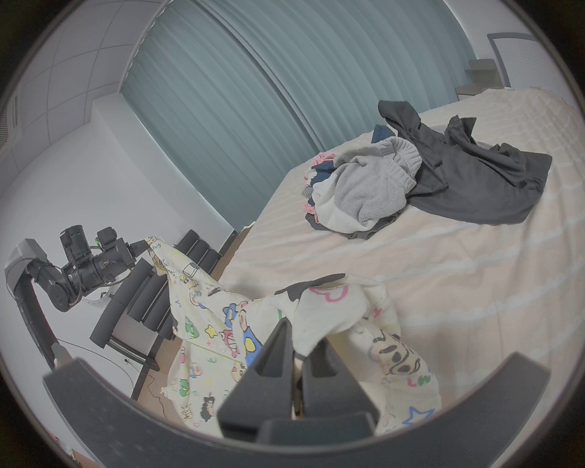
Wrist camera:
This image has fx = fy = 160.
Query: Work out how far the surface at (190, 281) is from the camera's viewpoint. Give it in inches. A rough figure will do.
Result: about 8 in
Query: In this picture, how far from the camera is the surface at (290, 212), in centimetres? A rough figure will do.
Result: about 63 cm
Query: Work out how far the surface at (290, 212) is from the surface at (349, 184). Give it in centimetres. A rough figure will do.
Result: about 33 cm
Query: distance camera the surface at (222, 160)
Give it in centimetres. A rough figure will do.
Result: about 156 cm
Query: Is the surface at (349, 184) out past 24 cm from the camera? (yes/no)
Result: yes
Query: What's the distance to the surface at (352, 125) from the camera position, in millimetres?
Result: about 1076 mm
